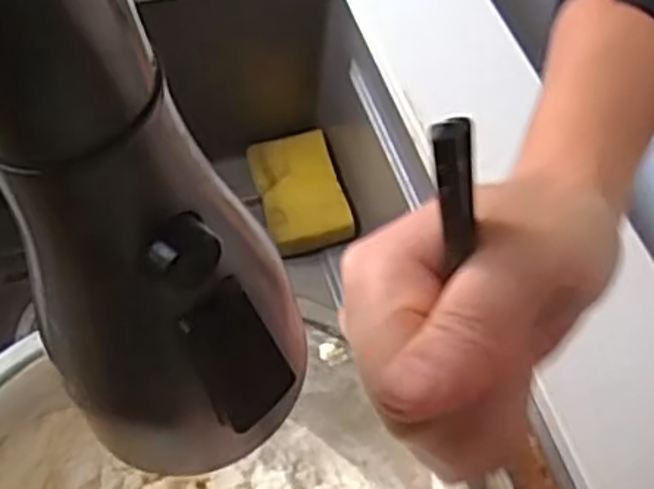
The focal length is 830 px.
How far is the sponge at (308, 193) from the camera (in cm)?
69.8
